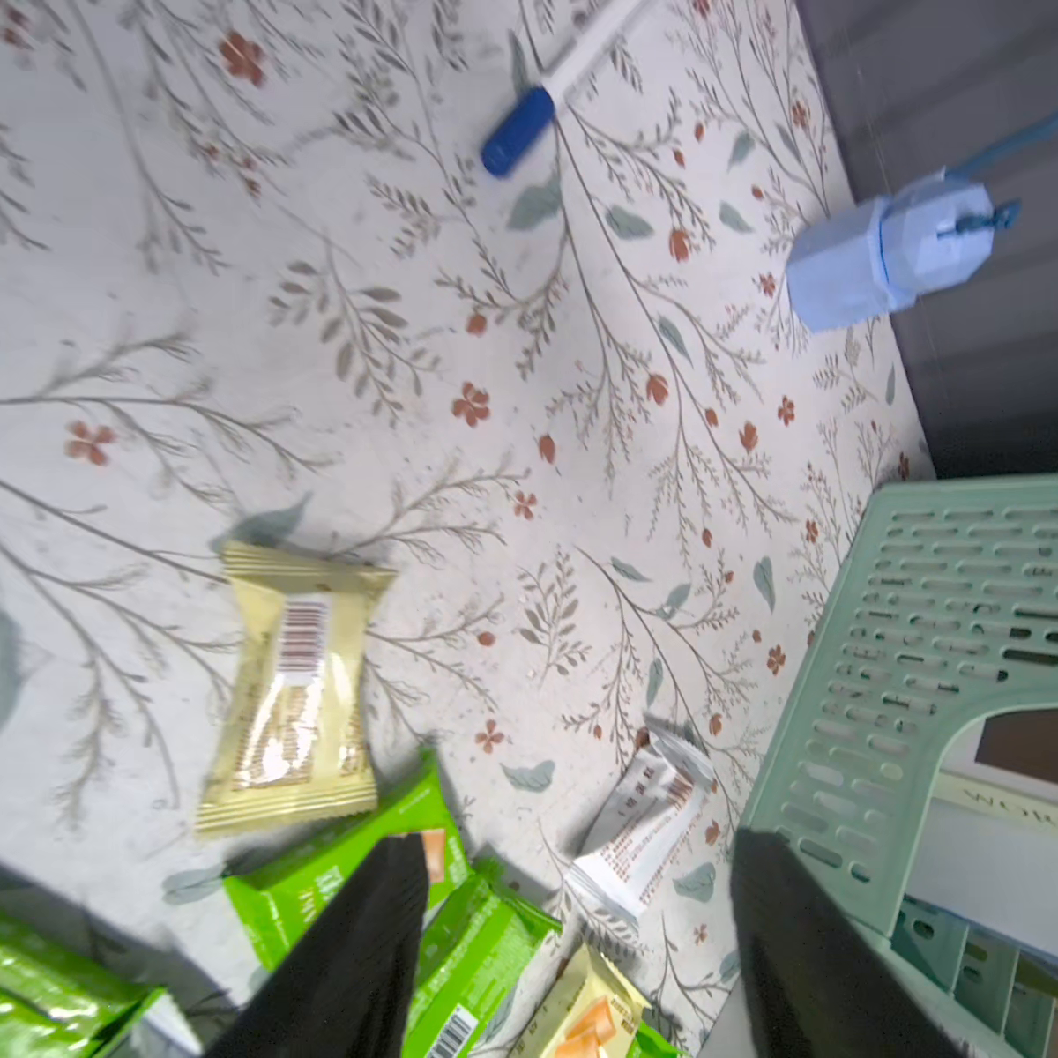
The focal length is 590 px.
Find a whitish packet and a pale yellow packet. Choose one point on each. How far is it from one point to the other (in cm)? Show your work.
Whitish packet: pixel (651, 809), depth ≈ 27.6 cm
Pale yellow packet: pixel (585, 1019), depth ≈ 25.7 cm
Gap across the image ≈ 8.3 cm
Depth gap = 27.6 - 25.7 = 1.9 cm
Distance = √(gap across the image² + depth gap²) = √(8.3² + 1.9²) = 8.5 cm
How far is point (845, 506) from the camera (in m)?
0.404
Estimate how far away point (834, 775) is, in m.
0.323
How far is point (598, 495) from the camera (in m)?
0.282
